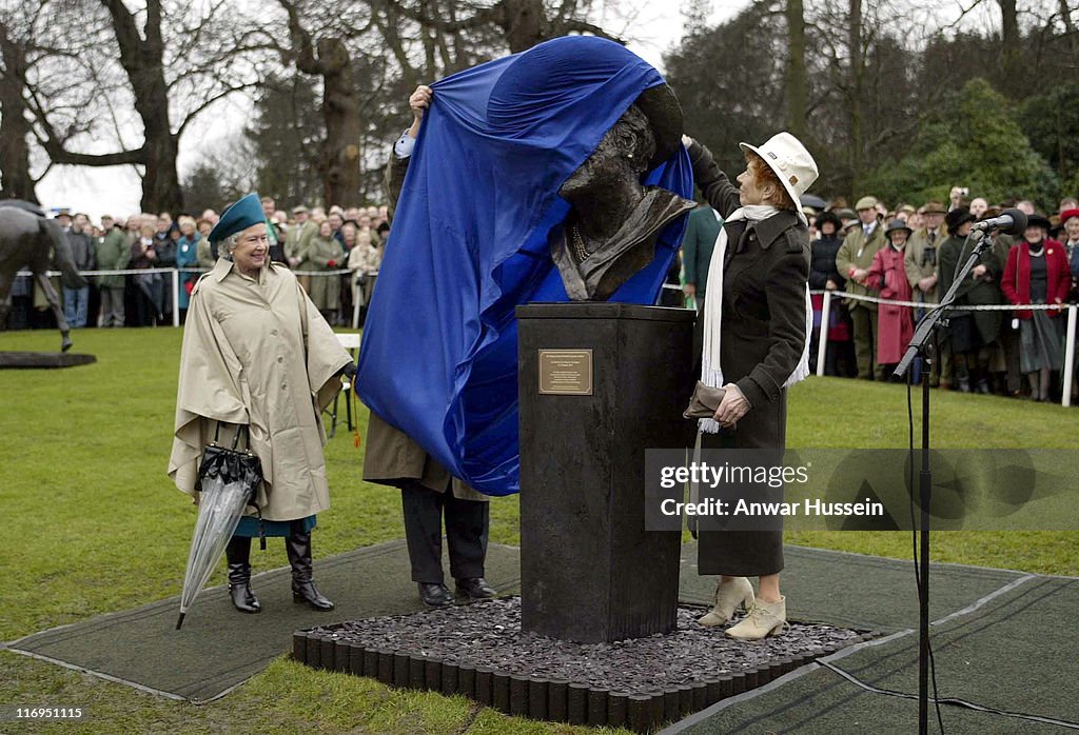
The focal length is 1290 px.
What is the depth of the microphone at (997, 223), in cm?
407.8
